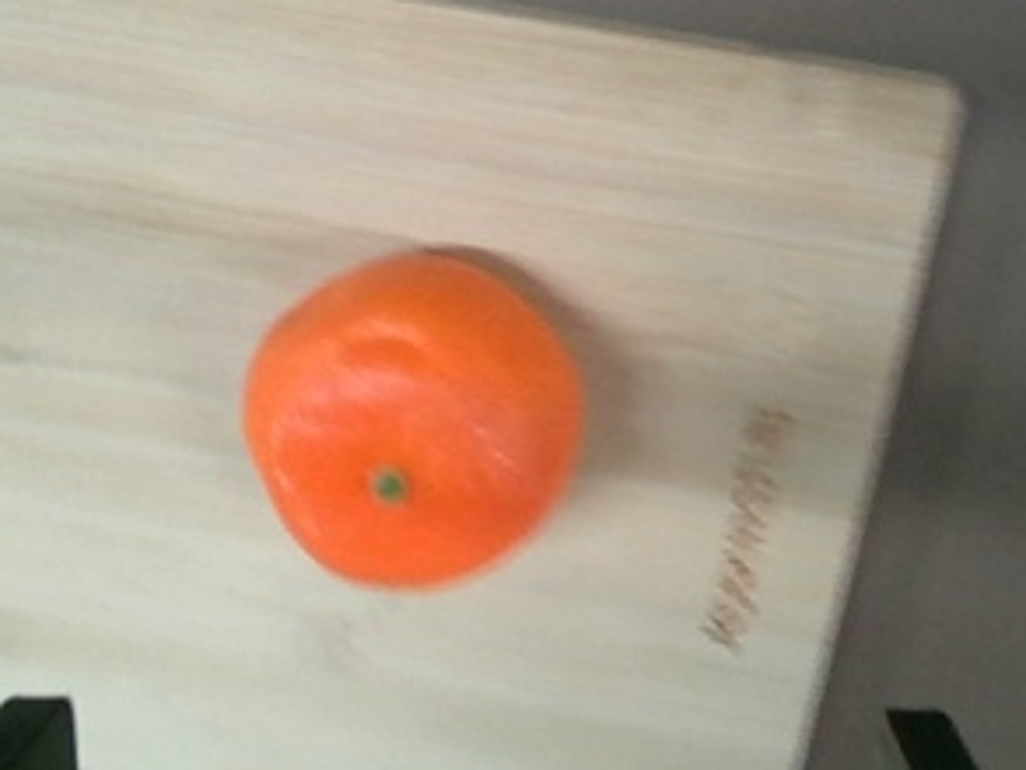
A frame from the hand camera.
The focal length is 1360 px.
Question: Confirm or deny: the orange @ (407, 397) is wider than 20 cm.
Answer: No.

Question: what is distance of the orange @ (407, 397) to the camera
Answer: 28.4 cm.

